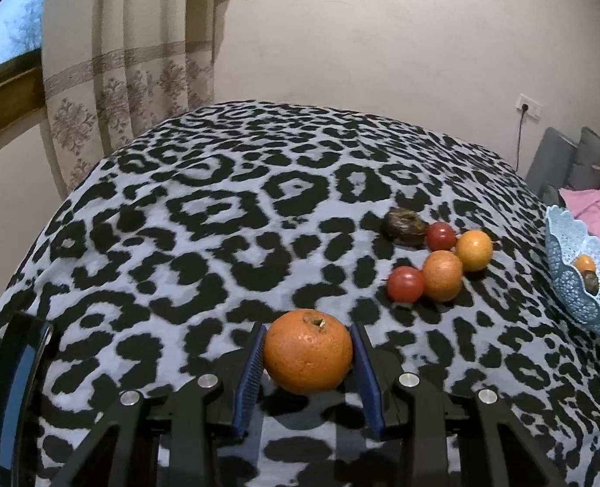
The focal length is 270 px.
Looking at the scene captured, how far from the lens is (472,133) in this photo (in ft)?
3.359

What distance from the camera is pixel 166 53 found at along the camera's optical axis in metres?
0.660

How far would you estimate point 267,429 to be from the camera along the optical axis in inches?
4.57

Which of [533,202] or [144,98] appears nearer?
[533,202]

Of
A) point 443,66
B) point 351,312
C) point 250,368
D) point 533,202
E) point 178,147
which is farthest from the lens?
point 443,66

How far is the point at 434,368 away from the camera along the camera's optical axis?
5.85 inches

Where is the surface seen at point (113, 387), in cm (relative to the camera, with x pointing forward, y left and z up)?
(11.5, 11.4, -8.4)

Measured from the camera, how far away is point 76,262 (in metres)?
0.171

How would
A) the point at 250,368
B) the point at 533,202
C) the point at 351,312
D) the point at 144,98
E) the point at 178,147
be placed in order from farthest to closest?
1. the point at 144,98
2. the point at 533,202
3. the point at 178,147
4. the point at 351,312
5. the point at 250,368

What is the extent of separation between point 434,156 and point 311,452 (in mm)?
447

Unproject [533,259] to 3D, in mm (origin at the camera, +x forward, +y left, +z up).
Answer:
(240, -289, -14)

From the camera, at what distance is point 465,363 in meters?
0.150

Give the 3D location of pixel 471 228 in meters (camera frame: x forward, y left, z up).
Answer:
(0.264, -0.196, 0.021)

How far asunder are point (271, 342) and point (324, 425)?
6.5 cm

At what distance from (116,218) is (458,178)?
43.3 centimetres

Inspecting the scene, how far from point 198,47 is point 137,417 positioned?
4.249ft

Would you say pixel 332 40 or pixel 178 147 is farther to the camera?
pixel 332 40

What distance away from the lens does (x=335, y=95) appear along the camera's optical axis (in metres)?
1.055

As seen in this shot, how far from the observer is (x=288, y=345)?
0.322 feet

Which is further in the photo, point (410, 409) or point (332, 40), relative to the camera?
point (332, 40)

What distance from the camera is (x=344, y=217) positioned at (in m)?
0.251

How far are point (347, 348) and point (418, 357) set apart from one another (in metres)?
0.087

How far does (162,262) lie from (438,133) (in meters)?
0.561
